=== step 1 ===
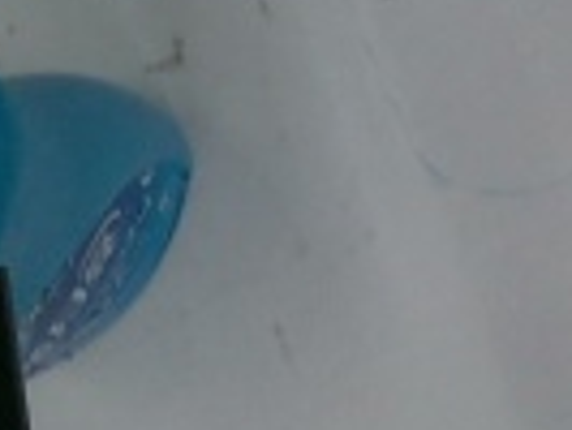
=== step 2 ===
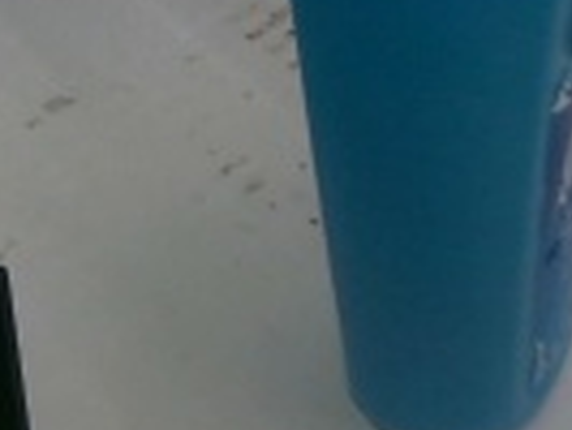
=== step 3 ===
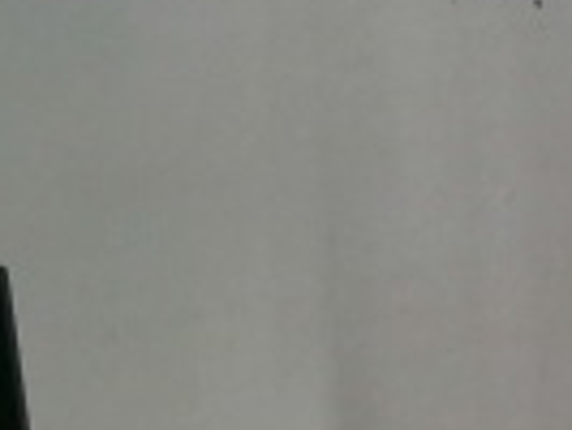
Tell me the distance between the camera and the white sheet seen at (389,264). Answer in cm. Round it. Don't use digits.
Twenty-five centimetres.
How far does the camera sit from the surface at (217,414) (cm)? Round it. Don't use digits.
Twenty-five centimetres.
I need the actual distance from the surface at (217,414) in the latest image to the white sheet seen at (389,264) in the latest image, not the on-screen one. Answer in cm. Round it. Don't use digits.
Six centimetres.
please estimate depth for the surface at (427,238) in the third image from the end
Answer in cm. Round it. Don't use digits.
Thirty centimetres.
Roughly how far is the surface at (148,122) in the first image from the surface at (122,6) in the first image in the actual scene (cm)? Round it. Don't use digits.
Six centimetres.
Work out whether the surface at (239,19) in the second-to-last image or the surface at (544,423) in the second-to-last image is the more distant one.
The surface at (239,19) in the second-to-last image.
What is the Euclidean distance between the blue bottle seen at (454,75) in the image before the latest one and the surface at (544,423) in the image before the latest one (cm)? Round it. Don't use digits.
Ten centimetres.
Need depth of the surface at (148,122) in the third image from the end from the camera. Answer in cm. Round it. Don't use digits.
Twenty-six centimetres.
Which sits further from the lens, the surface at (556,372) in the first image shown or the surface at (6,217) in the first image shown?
The surface at (556,372) in the first image shown.
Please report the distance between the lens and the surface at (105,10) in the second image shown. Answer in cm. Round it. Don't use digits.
Thirty-three centimetres.
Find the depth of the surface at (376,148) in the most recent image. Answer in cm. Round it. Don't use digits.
Twenty-five centimetres.
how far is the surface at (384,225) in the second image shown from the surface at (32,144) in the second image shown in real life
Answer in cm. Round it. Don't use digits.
Sixteen centimetres.
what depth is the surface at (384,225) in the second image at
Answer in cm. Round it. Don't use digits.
Fifteen centimetres.
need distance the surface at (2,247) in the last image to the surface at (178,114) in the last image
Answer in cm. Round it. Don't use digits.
Six centimetres.
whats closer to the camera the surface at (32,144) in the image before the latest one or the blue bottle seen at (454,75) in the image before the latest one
The blue bottle seen at (454,75) in the image before the latest one.
